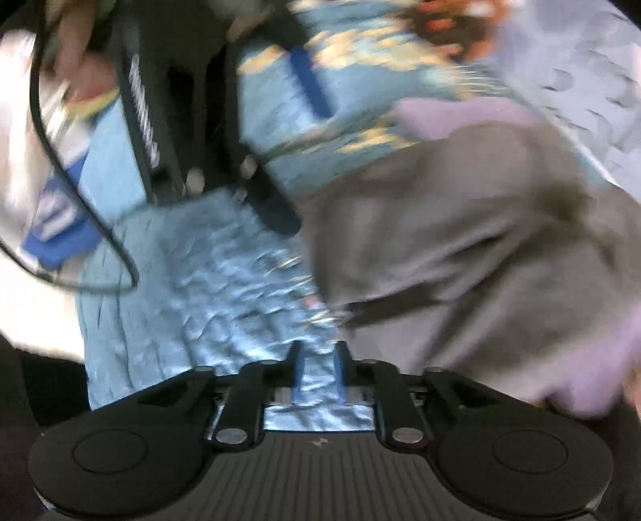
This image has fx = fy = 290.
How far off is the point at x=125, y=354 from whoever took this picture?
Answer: That's 20.4 centimetres.
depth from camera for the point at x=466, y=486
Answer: It's roughly 3.9 centimetres from the lens.
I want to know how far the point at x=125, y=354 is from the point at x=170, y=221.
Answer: Somewhere around 12.9 centimetres.
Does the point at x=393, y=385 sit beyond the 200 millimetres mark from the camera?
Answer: No.
